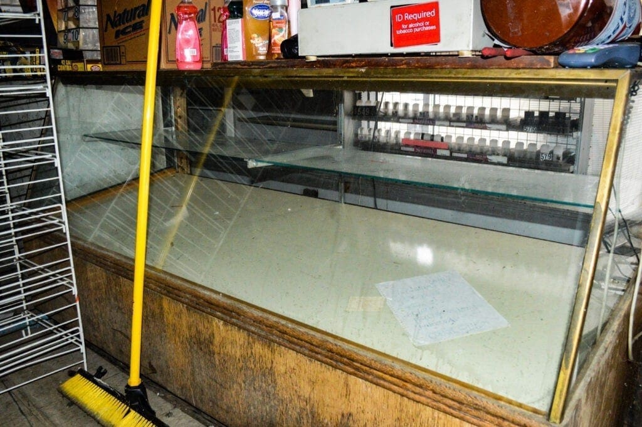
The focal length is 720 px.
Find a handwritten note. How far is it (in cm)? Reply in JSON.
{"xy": [439, 307], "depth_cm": 173.5}
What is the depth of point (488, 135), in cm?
189.1
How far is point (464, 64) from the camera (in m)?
1.481
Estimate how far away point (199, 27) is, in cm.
209.5
